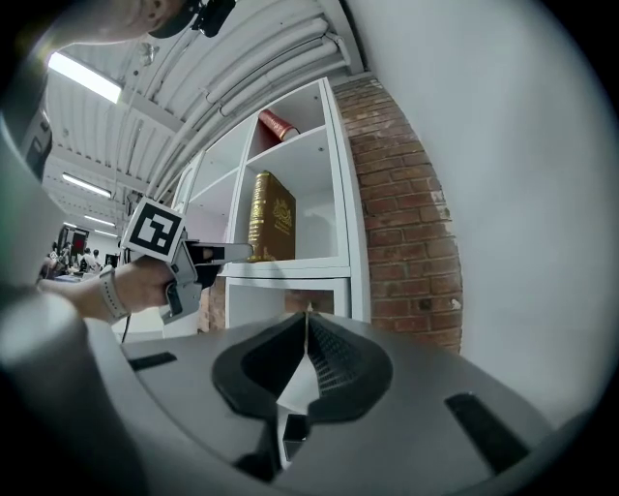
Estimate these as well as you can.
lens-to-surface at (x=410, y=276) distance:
16.2 in.
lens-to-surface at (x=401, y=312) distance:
15.8 in.
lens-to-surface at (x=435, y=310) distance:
13.9 in.
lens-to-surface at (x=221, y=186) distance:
18.7 in.
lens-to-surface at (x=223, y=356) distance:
1.9 in.
